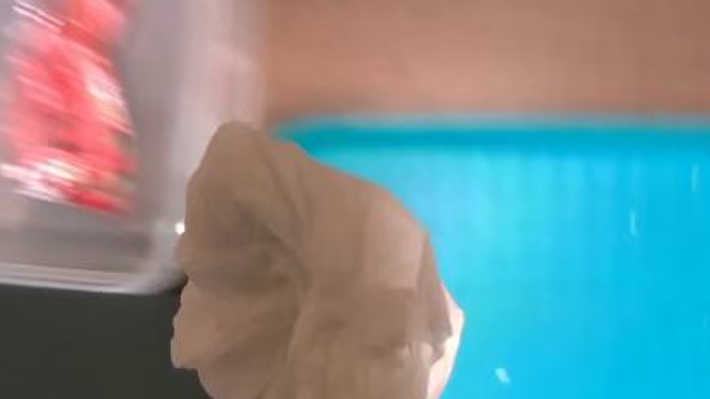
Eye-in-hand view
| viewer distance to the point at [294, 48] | 12.6 in. |
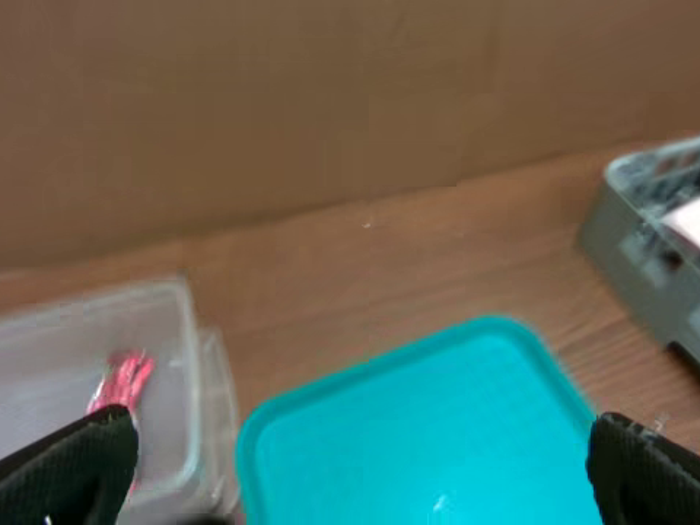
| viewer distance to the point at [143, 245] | 24.1 in. |
